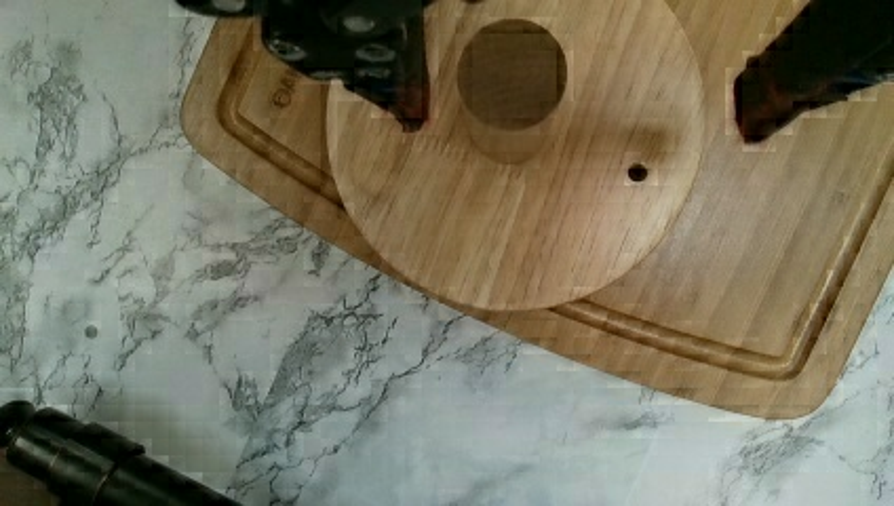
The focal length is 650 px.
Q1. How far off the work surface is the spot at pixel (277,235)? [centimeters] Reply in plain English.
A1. Its height is 0.0 cm.

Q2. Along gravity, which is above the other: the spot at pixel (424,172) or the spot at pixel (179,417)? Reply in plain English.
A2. It's the spot at pixel (424,172).

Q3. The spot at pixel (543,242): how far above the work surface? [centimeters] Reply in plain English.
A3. It's 4.2 cm up.

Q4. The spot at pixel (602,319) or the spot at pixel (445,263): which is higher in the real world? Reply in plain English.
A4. It's the spot at pixel (445,263).

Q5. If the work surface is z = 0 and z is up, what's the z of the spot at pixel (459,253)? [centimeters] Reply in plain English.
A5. Its height is 4.1 cm.

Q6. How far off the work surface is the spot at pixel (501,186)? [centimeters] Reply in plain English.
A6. It's 4.2 cm up.

